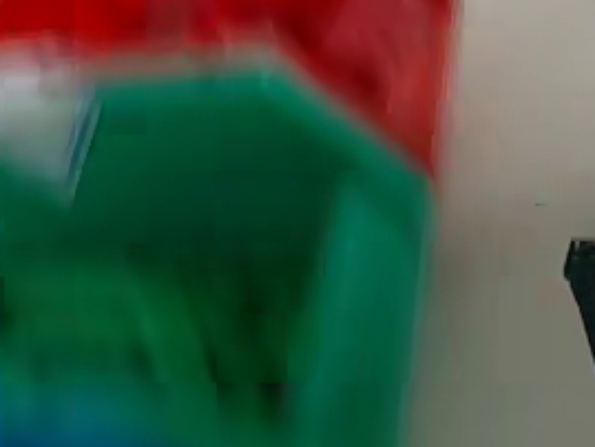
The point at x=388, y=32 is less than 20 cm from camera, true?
No.
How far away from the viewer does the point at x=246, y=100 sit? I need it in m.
About 0.234 m from the camera.
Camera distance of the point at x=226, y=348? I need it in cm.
Estimated at 24.4 cm.
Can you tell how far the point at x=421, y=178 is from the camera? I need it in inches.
Roughly 10.4 in from the viewpoint.
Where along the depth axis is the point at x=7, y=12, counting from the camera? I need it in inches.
Roughly 14.2 in.
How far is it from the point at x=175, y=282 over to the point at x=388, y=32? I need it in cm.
Looks like 11.6 cm.
